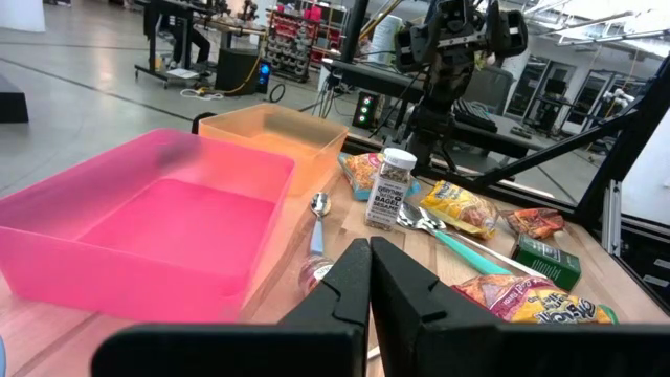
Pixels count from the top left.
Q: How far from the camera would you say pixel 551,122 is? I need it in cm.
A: The camera is 411.6 centimeters from pixel 551,122.
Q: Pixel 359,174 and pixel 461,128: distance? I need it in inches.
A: I get 28.4 inches.
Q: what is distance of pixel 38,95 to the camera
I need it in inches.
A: Pixel 38,95 sits about 123.1 inches away.
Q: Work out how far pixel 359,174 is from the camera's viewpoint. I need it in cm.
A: Depth: 57.0 centimeters.
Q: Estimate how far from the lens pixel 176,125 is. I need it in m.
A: It's roughly 3.247 meters from the lens.
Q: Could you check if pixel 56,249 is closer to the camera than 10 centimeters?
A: Nope.
